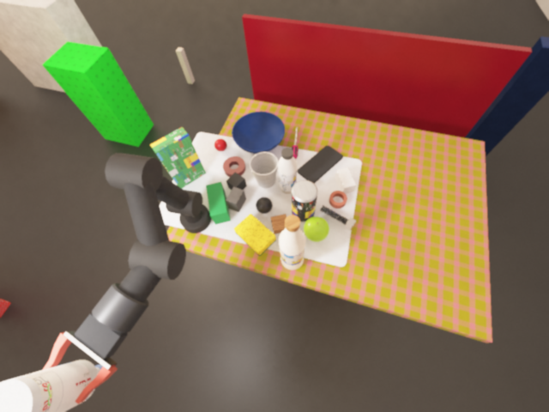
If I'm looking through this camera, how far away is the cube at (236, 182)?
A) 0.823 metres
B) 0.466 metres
A
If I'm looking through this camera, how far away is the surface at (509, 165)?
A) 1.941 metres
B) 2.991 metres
A
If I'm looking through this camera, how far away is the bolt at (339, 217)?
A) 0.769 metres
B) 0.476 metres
A
